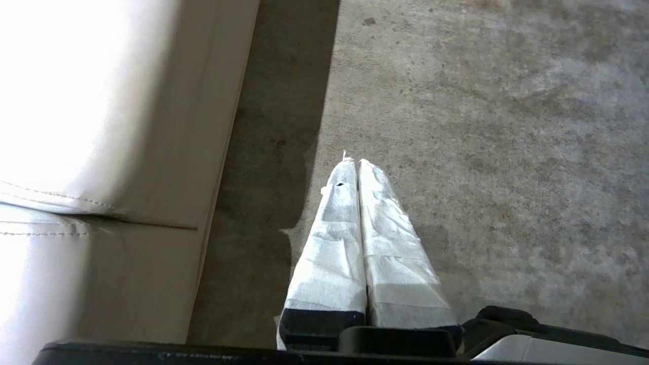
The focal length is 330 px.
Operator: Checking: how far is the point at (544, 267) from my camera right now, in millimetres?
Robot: Roughly 639mm from the viewpoint.
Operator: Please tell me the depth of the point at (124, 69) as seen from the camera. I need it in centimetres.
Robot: 22.8cm or so.
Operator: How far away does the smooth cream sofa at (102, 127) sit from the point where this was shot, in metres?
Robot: 0.221m or so.
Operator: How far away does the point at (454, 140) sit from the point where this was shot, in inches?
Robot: Estimated at 26.5in.
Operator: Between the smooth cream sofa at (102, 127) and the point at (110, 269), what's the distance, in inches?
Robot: The distance is about 4.0in.
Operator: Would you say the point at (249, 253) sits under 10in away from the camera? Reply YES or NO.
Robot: NO
